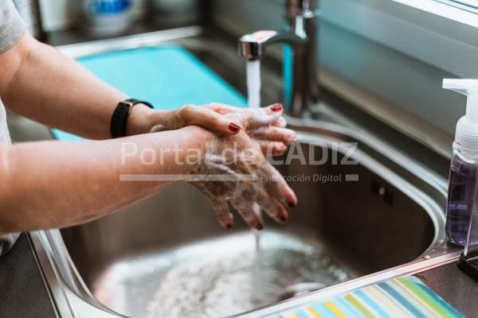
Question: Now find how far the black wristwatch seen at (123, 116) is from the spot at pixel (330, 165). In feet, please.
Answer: 1.0 ft.

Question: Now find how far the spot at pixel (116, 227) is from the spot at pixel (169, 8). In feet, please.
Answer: 1.9 ft.

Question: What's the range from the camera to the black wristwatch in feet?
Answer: 3.9 ft.

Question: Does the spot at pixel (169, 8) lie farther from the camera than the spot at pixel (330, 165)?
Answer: Yes.

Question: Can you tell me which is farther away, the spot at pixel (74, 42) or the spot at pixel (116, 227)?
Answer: The spot at pixel (74, 42).

